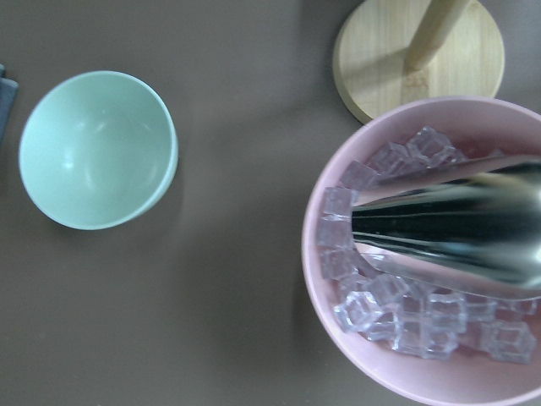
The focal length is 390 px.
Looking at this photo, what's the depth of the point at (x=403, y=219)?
259 millimeters
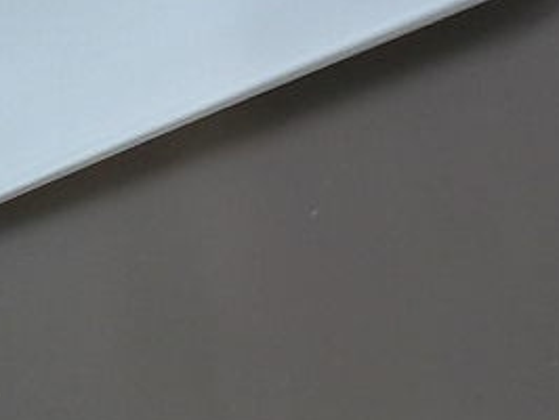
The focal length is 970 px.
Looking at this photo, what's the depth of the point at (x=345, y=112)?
319 millimeters
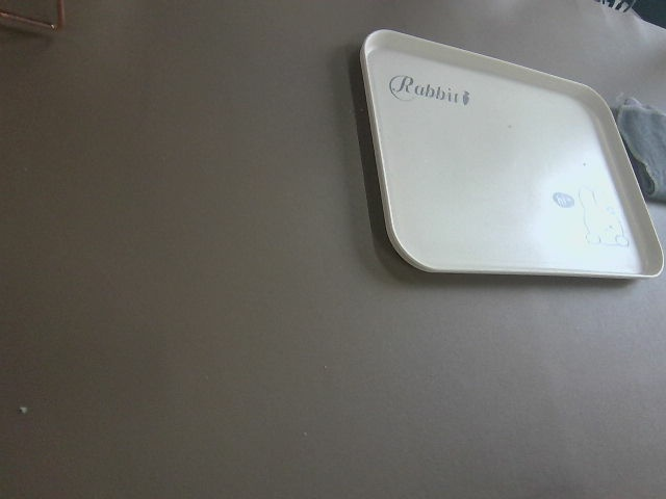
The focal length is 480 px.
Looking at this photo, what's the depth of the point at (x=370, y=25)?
430 millimeters
